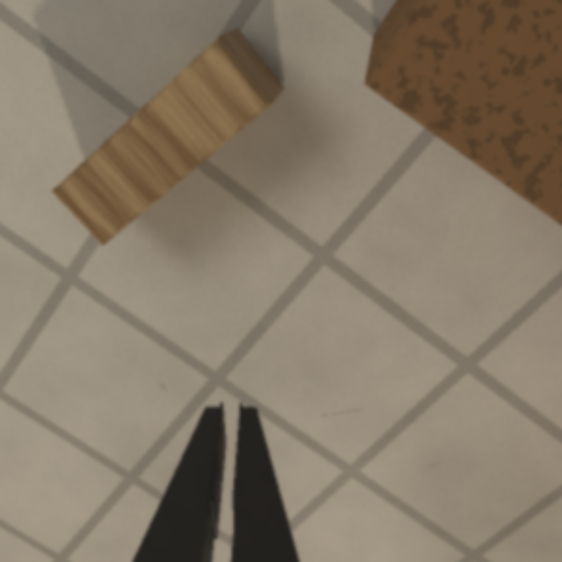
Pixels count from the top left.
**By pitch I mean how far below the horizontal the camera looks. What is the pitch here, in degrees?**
64

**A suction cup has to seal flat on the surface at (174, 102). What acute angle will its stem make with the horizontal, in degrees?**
90

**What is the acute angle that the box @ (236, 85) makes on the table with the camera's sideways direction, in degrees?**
40

